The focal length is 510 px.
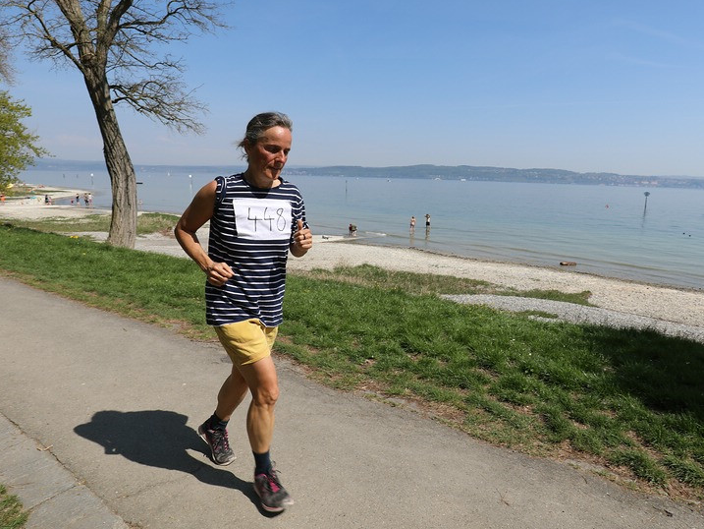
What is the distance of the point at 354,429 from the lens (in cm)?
391

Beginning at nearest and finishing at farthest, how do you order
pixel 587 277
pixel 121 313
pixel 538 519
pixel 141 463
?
1. pixel 538 519
2. pixel 141 463
3. pixel 121 313
4. pixel 587 277

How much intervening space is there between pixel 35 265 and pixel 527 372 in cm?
956

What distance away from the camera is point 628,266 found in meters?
27.2

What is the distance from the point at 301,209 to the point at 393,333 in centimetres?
320

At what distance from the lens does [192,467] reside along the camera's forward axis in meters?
3.43

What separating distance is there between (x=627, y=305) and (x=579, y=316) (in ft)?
20.0

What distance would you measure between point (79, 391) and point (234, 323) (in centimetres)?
247

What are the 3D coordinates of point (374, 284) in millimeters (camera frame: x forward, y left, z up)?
(14516, -684, -575)

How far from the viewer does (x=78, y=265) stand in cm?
1033

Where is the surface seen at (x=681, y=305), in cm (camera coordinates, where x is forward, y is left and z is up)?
(1638, -1117, -138)

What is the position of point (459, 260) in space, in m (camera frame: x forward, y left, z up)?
(26.66, -5.72, 0.23)

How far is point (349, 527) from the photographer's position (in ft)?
9.05

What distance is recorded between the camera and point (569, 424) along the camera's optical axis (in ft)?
12.8

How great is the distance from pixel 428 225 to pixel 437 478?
3844cm

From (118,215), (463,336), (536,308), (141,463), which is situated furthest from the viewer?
(118,215)

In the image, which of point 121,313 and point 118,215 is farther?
point 118,215

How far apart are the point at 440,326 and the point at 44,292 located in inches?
244

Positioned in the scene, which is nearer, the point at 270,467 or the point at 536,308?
the point at 270,467

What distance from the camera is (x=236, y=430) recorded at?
3.94 meters

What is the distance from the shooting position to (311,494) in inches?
121

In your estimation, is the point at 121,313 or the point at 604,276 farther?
the point at 604,276

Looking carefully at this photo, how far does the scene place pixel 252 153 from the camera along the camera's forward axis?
2.94m
